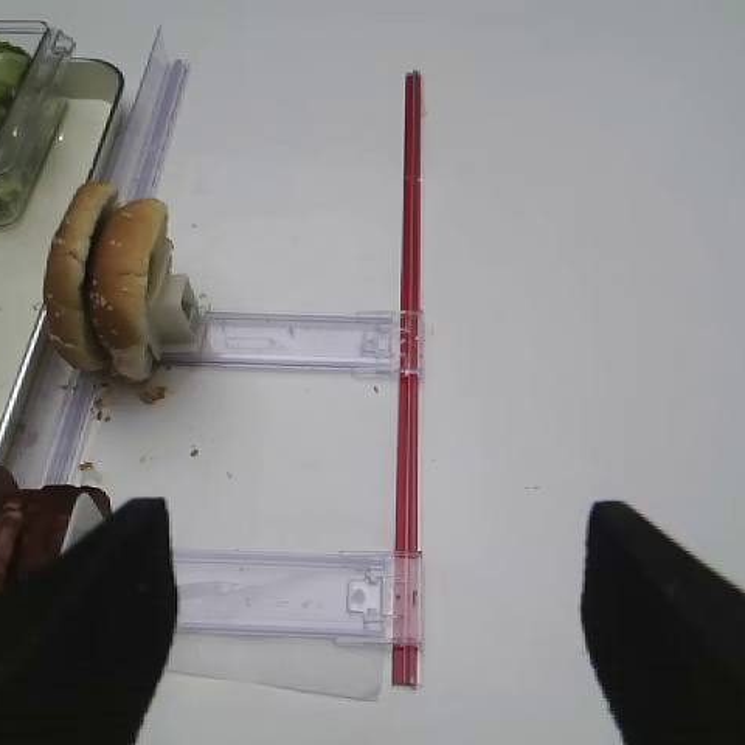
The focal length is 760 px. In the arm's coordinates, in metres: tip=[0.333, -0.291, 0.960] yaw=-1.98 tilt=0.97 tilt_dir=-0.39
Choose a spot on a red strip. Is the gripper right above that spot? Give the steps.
Red strip: at (408, 466)
Spot straight below the gripper: (389, 743)
Error right in the picture ≈ 0.010 m
Error up in the picture ≈ 0.117 m
Picture right, in the arm's axes = (cos(yaw), sin(yaw)) = (cos(-1.98), sin(-1.98)) = (-0.398, -0.917)
Picture up, in the arm's axes = (-sin(yaw), cos(yaw)) = (0.917, -0.398)
Move = error right × picture right + error up × picture up = 0.010 × (-0.398, -0.917) + 0.117 × (0.917, -0.398) = (0.103, -0.056) m
Target = tip + move = (0.333, -0.291) + (0.103, -0.056) = (0.436, -0.347) m
Length of the move = √(0.103² + (-0.056)²) = 0.117 m
Lined up (within 0.02 m)? 0.117 ≥ 0.02, so no
